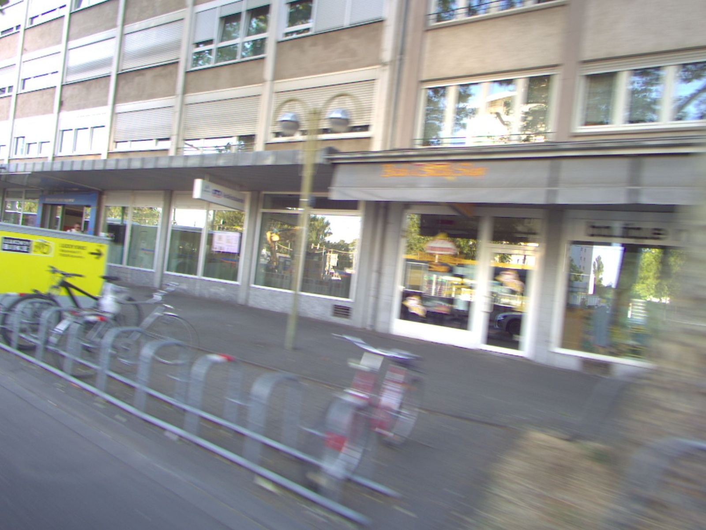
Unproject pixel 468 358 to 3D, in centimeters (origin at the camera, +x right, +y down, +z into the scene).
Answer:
(217, 169, 811)

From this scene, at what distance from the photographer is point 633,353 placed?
852 cm

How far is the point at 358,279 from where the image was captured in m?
10.4

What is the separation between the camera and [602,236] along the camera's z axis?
316 inches

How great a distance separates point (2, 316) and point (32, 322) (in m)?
0.33

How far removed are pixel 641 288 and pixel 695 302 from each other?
274 inches

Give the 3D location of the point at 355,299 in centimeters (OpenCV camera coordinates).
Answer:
(7, 79, 1042)

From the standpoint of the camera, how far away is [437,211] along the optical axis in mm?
9613

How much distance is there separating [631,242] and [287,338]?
6.51m

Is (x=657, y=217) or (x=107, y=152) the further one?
(x=107, y=152)

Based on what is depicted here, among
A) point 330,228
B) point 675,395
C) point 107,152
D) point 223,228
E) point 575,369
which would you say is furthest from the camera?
point 107,152

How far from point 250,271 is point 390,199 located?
19.2 ft

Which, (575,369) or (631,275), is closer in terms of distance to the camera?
(575,369)

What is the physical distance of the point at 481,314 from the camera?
9.01m

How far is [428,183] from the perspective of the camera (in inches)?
290

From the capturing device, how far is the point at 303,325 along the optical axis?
9898 millimetres

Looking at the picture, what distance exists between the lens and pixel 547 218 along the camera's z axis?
847cm

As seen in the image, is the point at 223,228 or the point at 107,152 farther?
the point at 107,152

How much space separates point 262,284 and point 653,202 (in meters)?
9.53

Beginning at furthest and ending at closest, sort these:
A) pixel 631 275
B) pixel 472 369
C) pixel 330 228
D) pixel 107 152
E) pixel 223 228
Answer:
pixel 107 152 > pixel 223 228 > pixel 330 228 > pixel 631 275 > pixel 472 369

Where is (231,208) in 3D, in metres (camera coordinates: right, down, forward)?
(-3.18, -1.42, 11.47)

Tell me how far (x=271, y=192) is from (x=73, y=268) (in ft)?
18.5

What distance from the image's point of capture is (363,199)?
789 centimetres
